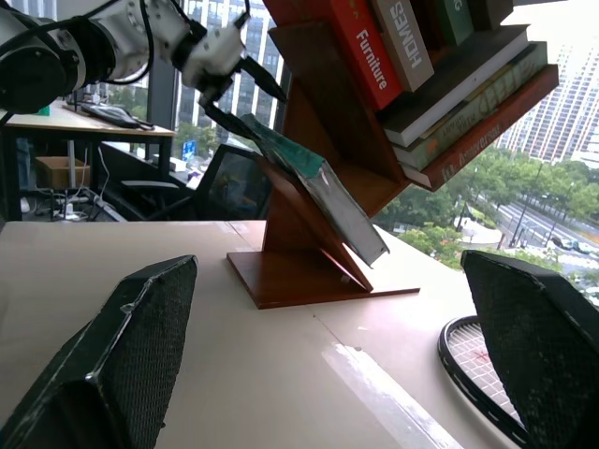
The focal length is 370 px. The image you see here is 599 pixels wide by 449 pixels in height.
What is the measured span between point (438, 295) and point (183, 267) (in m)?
0.534

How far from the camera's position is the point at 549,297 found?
6.8 cm

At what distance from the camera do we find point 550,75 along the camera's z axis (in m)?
0.402

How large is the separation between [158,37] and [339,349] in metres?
0.404

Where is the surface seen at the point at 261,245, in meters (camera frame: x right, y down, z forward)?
(-0.057, 0.037, 0.643)

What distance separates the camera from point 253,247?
25.07 inches

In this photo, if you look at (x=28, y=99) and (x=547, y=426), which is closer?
(x=547, y=426)

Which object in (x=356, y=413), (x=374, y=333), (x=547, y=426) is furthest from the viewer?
(x=374, y=333)

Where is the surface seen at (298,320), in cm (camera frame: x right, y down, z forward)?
(0.4, 11.9, 45.6)

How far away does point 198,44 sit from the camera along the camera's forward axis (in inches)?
16.07

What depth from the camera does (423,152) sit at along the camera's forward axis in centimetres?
40.6

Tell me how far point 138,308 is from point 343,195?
30.4cm

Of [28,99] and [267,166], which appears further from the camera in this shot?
[267,166]

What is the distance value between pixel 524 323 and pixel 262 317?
0.399m

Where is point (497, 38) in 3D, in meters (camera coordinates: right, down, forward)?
(0.220, -0.202, 0.397)

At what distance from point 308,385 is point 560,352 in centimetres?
32.1

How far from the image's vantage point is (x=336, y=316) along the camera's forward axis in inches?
18.71

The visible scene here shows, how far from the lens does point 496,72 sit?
39.8cm

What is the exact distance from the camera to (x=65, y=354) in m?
0.060

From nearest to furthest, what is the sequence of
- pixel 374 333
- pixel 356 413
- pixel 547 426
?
pixel 547 426, pixel 356 413, pixel 374 333

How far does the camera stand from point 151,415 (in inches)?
2.85

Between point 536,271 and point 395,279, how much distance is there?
526mm

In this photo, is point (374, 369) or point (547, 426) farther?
point (374, 369)
